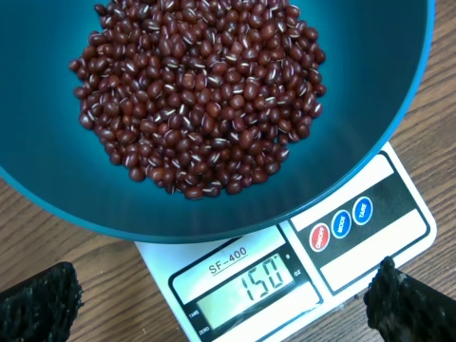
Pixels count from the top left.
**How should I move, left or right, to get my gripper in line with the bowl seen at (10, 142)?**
left

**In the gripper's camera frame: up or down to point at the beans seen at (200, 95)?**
up

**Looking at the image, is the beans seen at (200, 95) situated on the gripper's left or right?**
left

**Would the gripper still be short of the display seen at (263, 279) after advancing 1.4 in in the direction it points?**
Yes

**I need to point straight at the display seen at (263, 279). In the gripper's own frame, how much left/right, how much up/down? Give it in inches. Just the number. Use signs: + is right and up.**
[0.7, -2.2]

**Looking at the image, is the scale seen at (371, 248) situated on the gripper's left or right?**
right

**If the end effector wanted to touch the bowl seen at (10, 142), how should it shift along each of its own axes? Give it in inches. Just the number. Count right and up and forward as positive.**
[-3.0, 1.3, 1.2]

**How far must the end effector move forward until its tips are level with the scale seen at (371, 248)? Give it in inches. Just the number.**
2.5

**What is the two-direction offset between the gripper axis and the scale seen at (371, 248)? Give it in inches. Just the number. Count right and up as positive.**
[3.1, -1.6]

